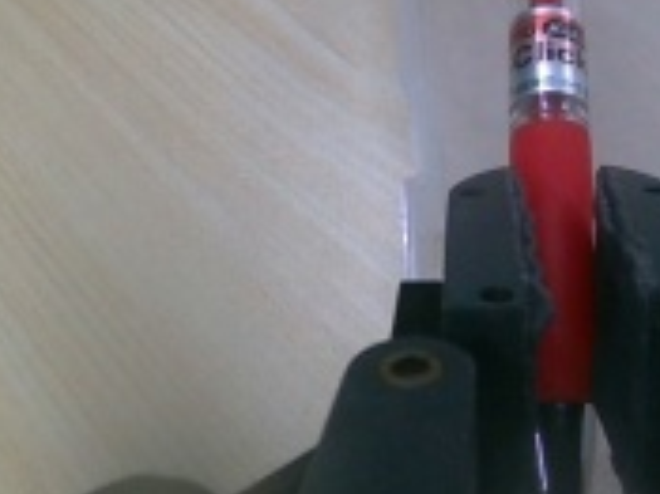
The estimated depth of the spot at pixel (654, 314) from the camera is 7 centimetres.
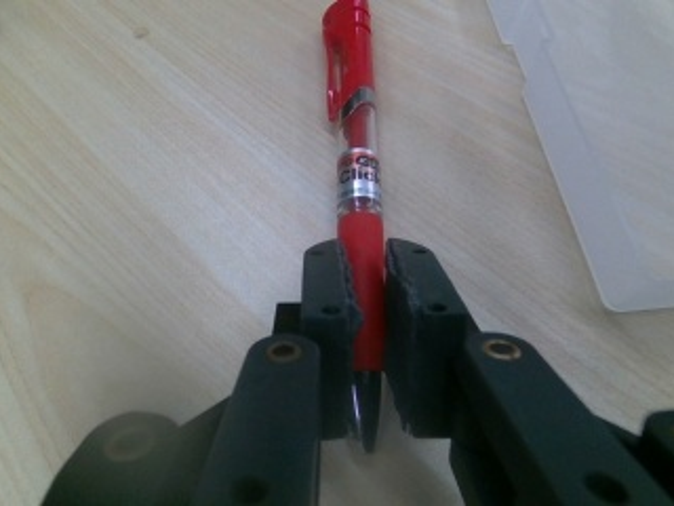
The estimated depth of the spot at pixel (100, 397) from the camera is 11 centimetres.
